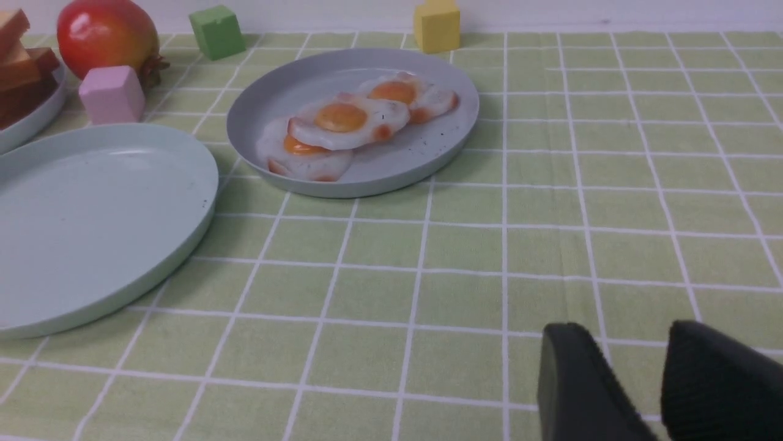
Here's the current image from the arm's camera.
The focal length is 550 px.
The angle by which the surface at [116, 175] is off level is 2 deg.
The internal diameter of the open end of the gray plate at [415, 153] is 17.8 cm.
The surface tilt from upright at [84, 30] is 39 deg.
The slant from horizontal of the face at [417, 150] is 4 deg.
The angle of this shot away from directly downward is 48 deg.
